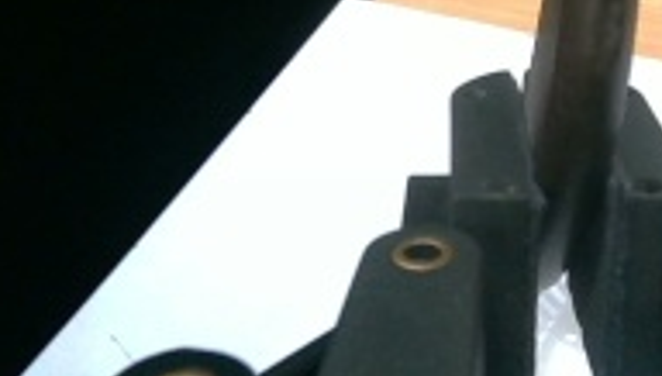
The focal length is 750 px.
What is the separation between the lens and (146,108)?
3.810 feet

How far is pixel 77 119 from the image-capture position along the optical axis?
3.648 feet

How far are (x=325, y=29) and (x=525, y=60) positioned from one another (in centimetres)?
19.9

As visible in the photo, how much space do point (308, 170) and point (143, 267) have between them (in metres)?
0.137

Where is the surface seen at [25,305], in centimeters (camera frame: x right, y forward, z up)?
(-40.8, 114.6, -15.5)

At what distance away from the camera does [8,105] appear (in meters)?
1.057

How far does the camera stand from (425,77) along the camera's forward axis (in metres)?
0.494

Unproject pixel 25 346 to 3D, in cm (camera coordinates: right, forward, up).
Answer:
(-41.1, 116.2, -21.4)

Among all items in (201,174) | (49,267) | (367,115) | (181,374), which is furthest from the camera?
(49,267)

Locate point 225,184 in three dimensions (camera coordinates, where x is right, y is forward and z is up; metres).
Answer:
(-0.071, 0.555, 0.004)

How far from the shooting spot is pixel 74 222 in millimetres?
1153

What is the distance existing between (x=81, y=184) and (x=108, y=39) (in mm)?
208

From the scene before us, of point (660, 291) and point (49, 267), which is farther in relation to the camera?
point (49, 267)

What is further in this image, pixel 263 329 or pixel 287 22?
pixel 287 22

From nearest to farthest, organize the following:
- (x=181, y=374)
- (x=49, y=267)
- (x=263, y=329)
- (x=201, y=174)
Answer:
(x=181, y=374) → (x=263, y=329) → (x=201, y=174) → (x=49, y=267)

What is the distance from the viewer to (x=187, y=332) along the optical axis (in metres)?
0.490

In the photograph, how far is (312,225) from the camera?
0.477 metres

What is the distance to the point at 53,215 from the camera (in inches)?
44.64

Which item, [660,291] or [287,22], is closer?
[660,291]

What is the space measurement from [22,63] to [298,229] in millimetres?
708

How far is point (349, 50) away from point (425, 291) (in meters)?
0.508

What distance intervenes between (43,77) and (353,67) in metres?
0.657

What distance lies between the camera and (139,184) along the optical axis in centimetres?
118.9
